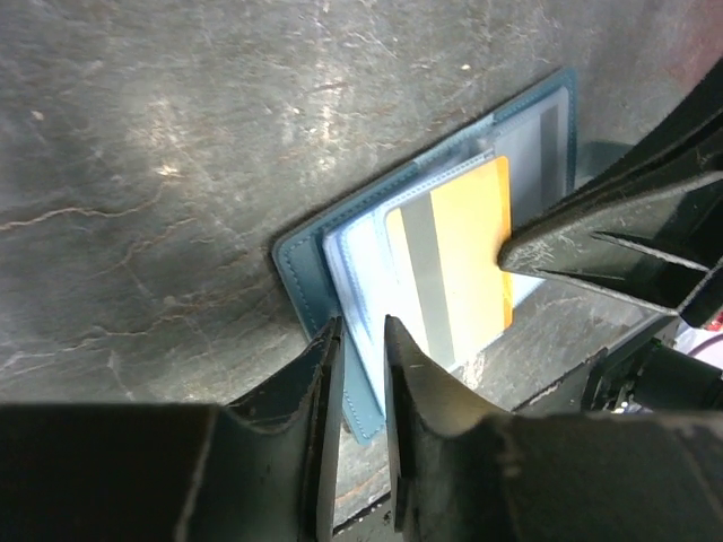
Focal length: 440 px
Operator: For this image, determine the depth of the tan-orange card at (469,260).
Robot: 6.9 in
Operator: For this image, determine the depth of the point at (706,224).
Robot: 6.9 in
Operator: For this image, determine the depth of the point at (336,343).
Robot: 4.7 in
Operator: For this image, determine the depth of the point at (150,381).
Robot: 4.7 in
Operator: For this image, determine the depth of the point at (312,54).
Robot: 4.6 in
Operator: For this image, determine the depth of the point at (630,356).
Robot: 15.5 in
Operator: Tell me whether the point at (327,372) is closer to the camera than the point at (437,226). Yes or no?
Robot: yes
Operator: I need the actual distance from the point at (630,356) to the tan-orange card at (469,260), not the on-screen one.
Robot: 11.9 in
